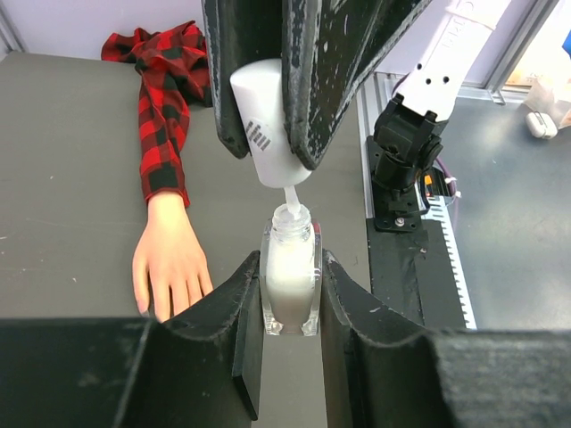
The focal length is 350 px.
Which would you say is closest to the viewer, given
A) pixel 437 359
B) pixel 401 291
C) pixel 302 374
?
pixel 437 359

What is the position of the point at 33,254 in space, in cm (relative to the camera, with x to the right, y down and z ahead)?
(-33.1, 5.2, 44.4)

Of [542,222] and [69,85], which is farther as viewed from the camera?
[69,85]

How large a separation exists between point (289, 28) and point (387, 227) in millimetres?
454

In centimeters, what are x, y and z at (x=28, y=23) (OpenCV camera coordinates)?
(-53.4, -39.0, 70.5)

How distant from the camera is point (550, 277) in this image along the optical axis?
0.480m

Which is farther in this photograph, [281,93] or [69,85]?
[69,85]

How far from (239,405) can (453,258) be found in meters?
0.473

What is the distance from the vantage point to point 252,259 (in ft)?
0.442

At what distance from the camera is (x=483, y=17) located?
0.359m

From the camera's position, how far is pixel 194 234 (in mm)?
458

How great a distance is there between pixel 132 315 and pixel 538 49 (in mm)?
918

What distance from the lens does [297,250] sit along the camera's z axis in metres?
0.111

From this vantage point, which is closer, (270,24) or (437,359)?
(437,359)

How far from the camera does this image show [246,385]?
8.5 cm

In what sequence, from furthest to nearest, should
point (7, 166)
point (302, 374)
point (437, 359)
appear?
point (7, 166)
point (302, 374)
point (437, 359)

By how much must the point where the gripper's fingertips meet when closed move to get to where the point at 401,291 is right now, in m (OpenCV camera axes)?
(0.142, 0.080, 0.300)

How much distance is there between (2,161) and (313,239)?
0.620 meters

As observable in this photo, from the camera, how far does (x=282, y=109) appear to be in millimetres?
81

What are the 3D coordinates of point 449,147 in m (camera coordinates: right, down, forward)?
(0.286, -0.121, 0.624)

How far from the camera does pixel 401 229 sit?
0.501 metres

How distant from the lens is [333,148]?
60.1 cm

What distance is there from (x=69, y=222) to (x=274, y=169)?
19.29 inches

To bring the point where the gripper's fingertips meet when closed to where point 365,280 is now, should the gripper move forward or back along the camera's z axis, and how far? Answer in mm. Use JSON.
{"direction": "forward", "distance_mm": 309}

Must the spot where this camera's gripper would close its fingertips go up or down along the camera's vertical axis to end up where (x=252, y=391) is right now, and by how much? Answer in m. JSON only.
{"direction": "down", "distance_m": 0.030}

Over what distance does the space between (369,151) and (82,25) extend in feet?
2.085

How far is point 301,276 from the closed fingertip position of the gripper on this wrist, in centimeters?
4.0
